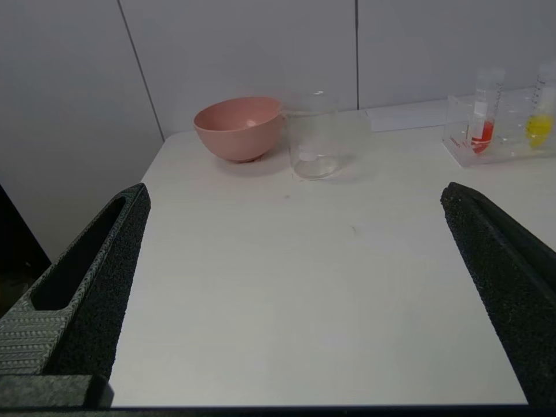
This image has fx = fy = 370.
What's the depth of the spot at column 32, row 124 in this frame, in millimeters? It's 755 mm away.
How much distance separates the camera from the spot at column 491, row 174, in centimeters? The spot at column 491, row 174 sits about 48.0 cm away.
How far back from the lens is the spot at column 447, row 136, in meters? I'd say 0.566 m.
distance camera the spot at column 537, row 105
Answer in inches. Approximately 18.9 in.
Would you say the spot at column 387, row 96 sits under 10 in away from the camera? no
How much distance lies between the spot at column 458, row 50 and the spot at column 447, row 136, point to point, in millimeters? Estimated: 211 mm.
